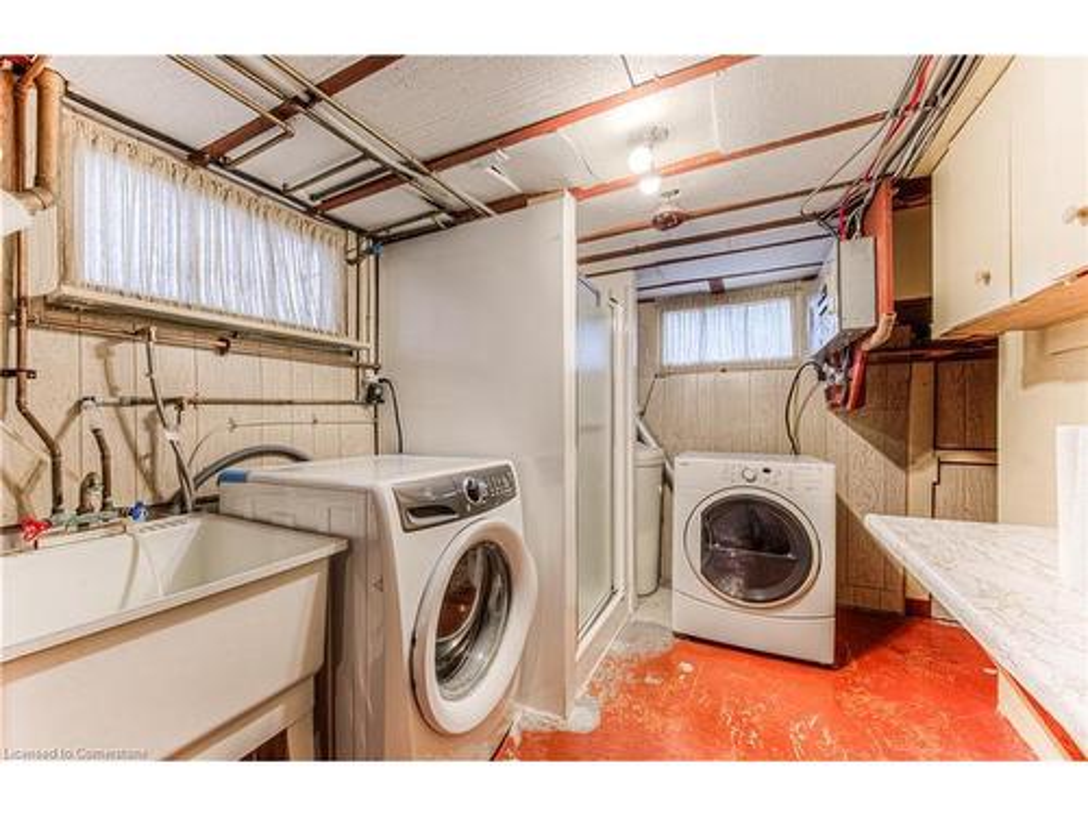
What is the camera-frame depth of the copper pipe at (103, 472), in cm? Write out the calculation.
Opposite edges: (99, 427), (109, 510)
Real size across the view ≈ 22.5 cm
Size in pixels = sqrt((109 - 99)^2 + (510 - 427)^2) = 84 px
Focal length ≈ 410 px
Distance from the camera = focal length * real size / size in pixels = 410 * 22.5 / 84 = 109.8 cm
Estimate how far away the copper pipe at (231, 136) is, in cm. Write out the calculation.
Opposite edges: (170, 56), (283, 125)
Real size across the view ≈ 34.0 cm
Size in pixels = sqrt((283 - 170)^2 + (125 - 56)^2) = 132 px
Distance from the camera = focal length * real size / size in pixels = 410 * 34.0 / 132 = 105.6 cm
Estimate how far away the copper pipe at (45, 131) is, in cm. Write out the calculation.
Opposite edges: (55, 70), (31, 215)
Real size across the view ≈ 34.4 cm
Size in pixels = sqrt((55 - 31)^2 + (215 - 70)^2) = 147 px
Distance from the camera = focal length * real size / size in pixels = 410 * 34.4 / 147 = 95.9 cm
